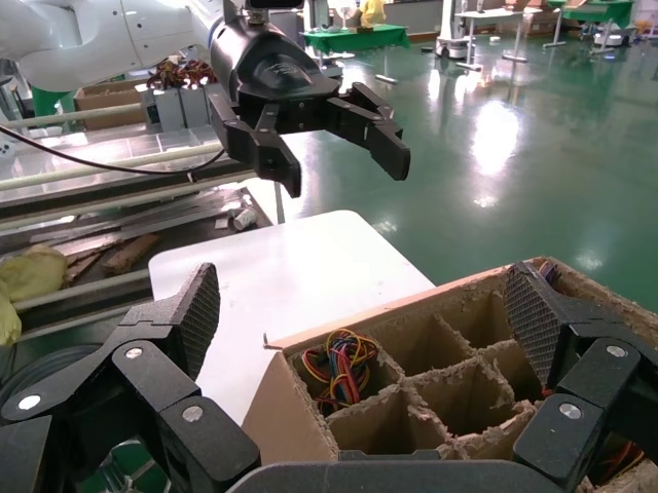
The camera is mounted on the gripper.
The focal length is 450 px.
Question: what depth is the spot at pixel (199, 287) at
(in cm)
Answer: Close to 13.3 centimetres.

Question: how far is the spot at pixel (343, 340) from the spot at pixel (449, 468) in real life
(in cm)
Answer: roughly 42.8 centimetres

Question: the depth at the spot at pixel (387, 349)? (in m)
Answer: Depth: 0.531 metres.

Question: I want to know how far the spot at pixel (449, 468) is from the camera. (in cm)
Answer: Depth: 6.6 centimetres.

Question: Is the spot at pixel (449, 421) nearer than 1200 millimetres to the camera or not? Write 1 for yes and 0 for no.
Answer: 1

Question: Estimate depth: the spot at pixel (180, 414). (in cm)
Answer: 8.2 centimetres.

